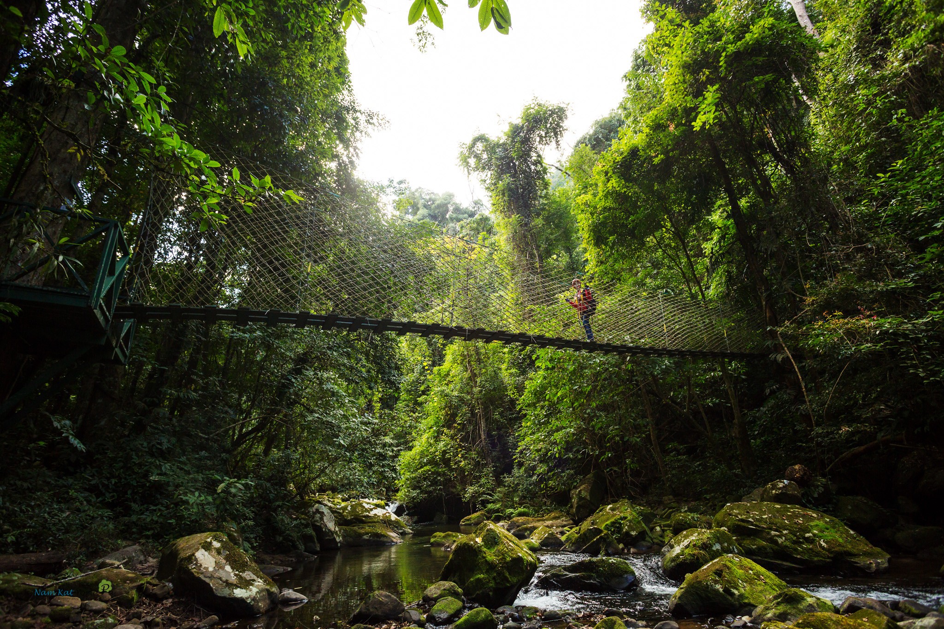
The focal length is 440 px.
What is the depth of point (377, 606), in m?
2.789
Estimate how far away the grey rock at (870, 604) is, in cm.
225.6
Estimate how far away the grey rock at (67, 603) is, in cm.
228.9
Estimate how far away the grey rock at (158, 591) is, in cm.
267.4
